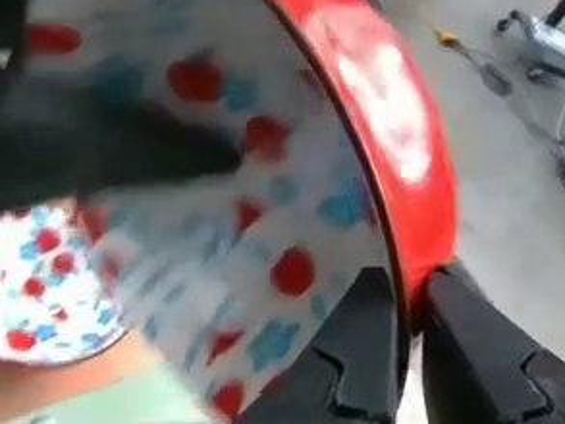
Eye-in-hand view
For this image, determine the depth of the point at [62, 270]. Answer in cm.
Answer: About 48.5 centimetres.
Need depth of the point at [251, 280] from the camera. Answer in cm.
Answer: About 16.7 centimetres.
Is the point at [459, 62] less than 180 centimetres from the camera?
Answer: No.
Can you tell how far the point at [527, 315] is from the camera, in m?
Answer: About 2.074 metres.
